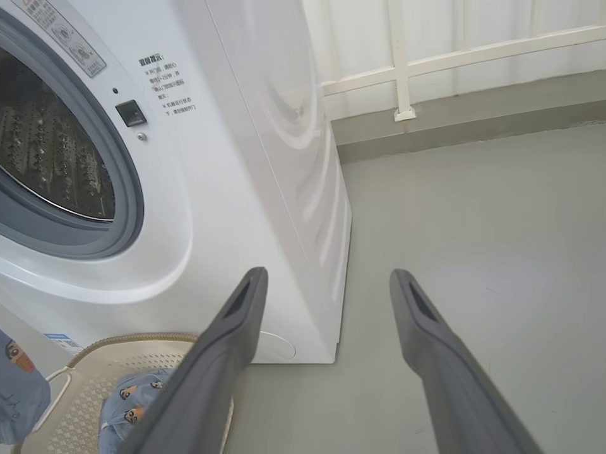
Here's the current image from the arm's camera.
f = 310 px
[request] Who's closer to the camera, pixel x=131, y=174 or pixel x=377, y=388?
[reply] Pixel x=131, y=174.
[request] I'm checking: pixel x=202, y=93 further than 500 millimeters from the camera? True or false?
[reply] False.
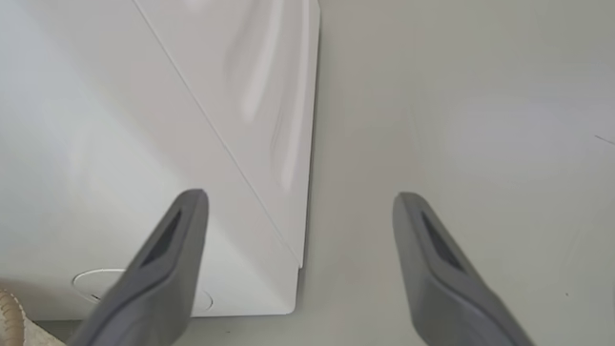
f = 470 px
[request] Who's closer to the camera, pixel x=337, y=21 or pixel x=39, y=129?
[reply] Pixel x=39, y=129.
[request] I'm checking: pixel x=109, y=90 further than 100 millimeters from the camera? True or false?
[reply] True.
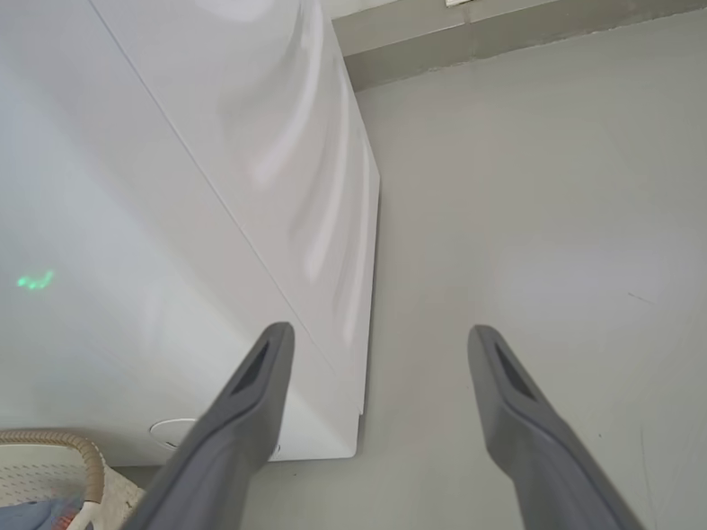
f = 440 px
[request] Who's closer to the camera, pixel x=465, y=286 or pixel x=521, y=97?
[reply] Pixel x=465, y=286.
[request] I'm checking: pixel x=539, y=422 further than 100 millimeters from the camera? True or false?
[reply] False.
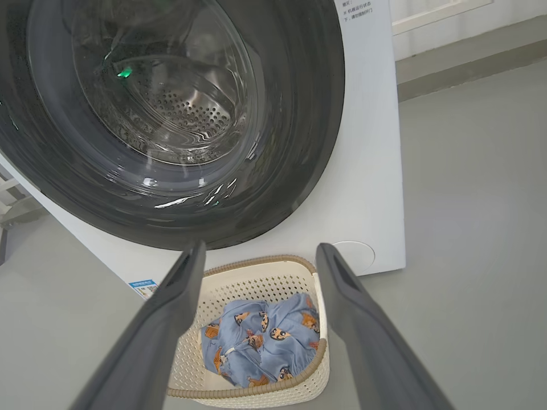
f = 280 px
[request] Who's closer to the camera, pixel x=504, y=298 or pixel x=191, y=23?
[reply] Pixel x=191, y=23.
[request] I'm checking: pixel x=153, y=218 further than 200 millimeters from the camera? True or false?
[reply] True.
